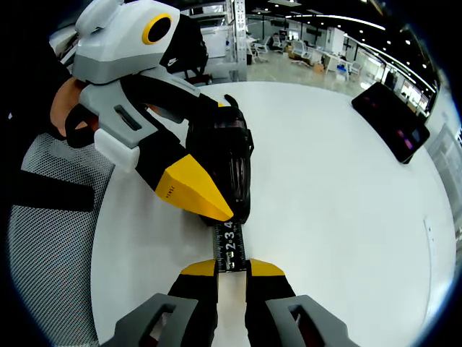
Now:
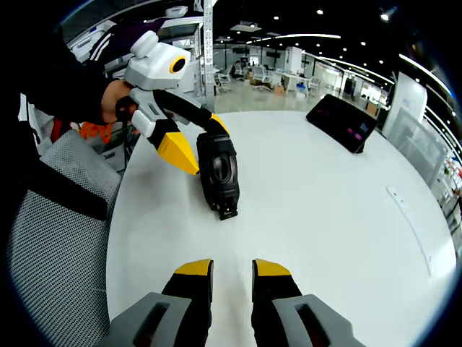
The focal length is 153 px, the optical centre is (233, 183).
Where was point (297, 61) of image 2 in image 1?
[339, 42]
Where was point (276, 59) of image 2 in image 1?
[316, 37]
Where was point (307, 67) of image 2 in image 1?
[348, 51]
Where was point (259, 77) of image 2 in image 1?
[298, 52]
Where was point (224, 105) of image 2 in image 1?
[259, 75]
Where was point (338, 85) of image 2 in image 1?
[379, 76]
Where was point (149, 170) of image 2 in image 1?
hidden
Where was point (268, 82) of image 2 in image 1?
[307, 58]
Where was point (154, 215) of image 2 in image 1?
[140, 212]
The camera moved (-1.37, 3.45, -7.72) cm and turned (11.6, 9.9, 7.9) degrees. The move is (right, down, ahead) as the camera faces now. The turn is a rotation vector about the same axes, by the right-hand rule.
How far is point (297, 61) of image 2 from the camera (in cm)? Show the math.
Match in image 1: (339, 42)
Lens distortion: too large to triangulate
Depth by eye ≈ 322.8 cm
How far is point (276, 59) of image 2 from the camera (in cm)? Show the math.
Match in image 1: (316, 37)
Lens distortion: too large to triangulate
Depth by eye ≈ 403.3 cm
